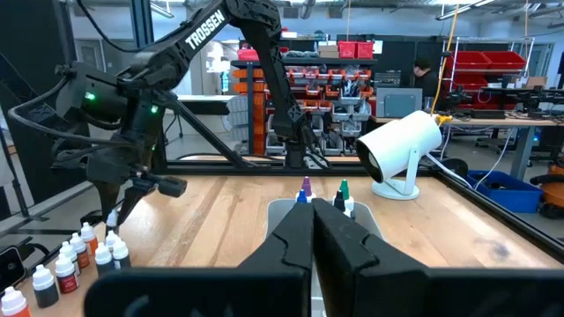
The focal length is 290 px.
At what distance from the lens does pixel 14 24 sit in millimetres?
1978

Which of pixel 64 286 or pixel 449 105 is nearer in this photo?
pixel 64 286

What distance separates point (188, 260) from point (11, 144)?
2.589m

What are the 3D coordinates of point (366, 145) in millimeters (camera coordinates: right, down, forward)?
(172, -29, 593)

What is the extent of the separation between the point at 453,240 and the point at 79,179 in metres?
3.284

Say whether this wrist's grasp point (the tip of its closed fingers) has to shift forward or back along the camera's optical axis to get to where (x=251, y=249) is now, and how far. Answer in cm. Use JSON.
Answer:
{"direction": "forward", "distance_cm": 32.6}

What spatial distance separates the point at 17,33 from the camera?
6.528 ft

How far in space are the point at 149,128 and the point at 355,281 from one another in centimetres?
42.9

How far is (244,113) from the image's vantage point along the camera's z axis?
8.695ft

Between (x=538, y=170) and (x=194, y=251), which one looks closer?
(x=194, y=251)

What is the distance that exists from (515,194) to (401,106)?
3.806ft

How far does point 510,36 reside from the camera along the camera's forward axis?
4.470 metres

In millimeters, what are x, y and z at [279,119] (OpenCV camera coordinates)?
(-10, -102, 719)

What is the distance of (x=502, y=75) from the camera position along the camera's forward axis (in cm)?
345.6

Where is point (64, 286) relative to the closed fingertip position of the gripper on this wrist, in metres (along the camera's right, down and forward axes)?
(-0.273, 0.134, 0.229)

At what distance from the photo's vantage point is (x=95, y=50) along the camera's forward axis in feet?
13.324

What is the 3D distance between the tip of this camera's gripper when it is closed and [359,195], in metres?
0.549

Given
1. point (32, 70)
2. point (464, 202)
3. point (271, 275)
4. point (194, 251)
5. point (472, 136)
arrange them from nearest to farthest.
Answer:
point (271, 275), point (194, 251), point (464, 202), point (32, 70), point (472, 136)

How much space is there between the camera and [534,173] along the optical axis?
2.880 metres

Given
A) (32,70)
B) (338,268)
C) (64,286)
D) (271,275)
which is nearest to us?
(271,275)

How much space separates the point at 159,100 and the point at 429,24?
205.08 inches

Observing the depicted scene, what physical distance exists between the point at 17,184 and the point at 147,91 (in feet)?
8.065

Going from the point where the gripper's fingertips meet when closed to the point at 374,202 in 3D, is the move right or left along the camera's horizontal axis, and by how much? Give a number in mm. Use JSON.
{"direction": "right", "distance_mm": 179}

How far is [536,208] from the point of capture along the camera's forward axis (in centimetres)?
232.2

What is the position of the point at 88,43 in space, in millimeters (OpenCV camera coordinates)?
(-2776, -1656, 4021)

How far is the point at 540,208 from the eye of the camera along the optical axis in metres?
2.331

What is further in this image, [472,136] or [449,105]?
[472,136]
